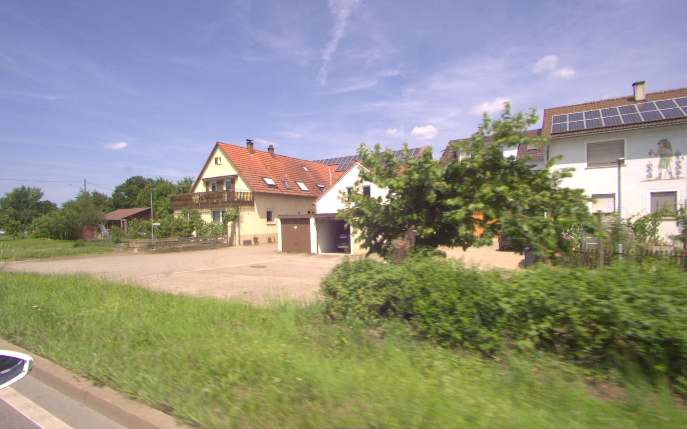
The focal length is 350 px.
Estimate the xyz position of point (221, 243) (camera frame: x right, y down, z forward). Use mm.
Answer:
(-9877, 1778, 28322)

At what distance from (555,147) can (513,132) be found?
17.4 metres

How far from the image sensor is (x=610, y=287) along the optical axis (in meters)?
4.11

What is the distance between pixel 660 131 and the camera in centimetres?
1807

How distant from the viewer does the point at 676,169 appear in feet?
58.3

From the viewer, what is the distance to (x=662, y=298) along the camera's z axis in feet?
12.1

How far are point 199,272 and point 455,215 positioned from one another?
1175 cm

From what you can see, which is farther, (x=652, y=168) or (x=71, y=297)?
(x=652, y=168)

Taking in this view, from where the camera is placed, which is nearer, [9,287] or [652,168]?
[9,287]

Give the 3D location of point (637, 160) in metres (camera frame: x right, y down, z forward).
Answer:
(15.53, -3.07, 18.58)

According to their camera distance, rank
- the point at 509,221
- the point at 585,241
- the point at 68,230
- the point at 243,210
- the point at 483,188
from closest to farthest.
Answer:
the point at 509,221 < the point at 483,188 < the point at 585,241 < the point at 243,210 < the point at 68,230

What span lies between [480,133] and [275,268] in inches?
488

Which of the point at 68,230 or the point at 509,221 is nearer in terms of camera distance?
the point at 509,221

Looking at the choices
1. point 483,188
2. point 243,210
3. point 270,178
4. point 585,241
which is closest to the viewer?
point 483,188

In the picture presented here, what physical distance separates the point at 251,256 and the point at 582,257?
17.6 metres

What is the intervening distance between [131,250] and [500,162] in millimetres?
26044

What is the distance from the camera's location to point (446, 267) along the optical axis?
5.27 meters

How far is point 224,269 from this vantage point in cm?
1581

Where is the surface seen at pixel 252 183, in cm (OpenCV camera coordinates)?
(-820, -321, 3142)

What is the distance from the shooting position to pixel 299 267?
16.9m

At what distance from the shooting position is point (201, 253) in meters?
23.6

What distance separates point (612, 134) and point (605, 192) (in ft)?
10.0

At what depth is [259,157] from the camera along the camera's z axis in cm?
3651
